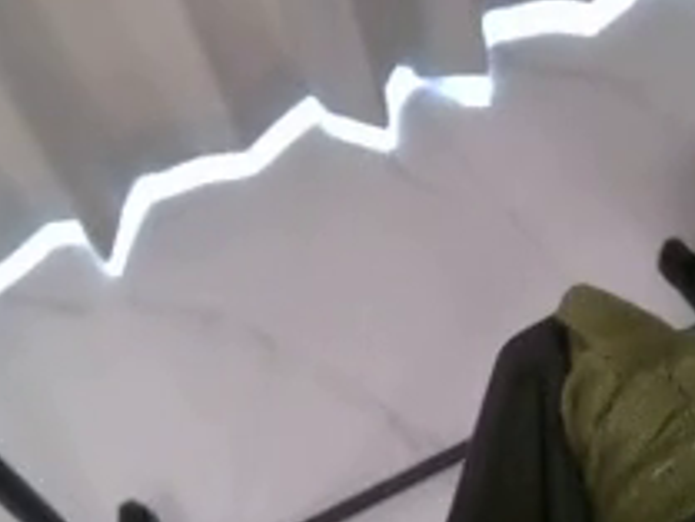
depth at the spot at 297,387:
4 feet
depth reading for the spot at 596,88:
5 feet
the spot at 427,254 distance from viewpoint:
5 feet
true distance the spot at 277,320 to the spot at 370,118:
1 foot
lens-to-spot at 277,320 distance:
5 feet
